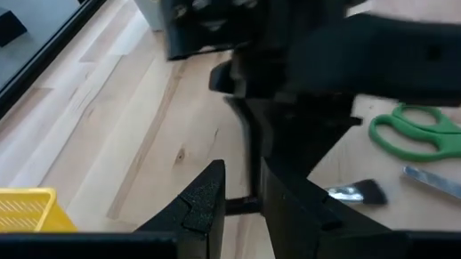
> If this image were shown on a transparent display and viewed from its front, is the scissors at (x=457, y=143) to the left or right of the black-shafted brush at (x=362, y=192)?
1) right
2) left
1) right
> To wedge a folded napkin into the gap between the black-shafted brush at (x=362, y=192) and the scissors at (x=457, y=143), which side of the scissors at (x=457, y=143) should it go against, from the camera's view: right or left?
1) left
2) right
1) left
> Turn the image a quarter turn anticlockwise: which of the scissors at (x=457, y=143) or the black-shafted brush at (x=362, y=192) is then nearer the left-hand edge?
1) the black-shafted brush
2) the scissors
2) the scissors
